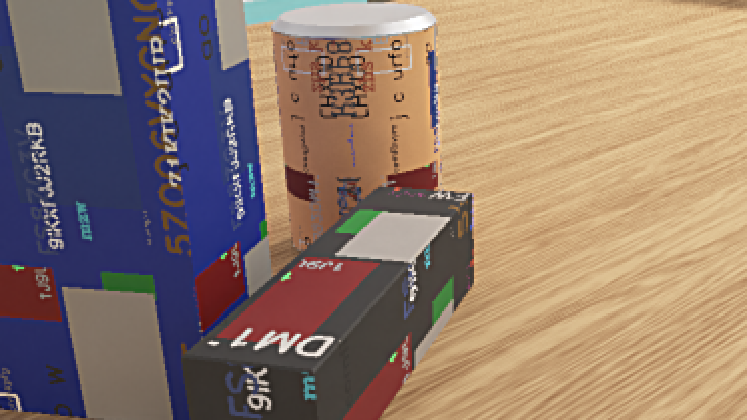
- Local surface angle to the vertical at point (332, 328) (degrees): 89
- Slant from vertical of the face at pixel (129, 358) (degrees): 0
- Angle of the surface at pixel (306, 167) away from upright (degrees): 0
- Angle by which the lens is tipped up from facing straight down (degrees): 71
